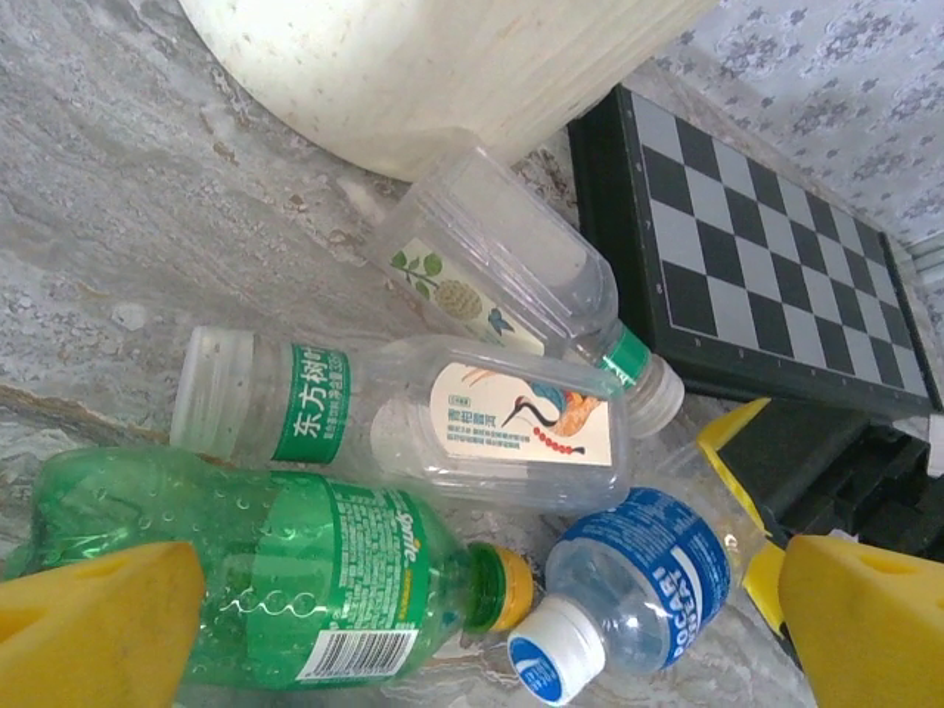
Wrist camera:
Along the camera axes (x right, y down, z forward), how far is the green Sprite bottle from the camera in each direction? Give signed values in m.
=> (-0.037, 0.061, 0.153)
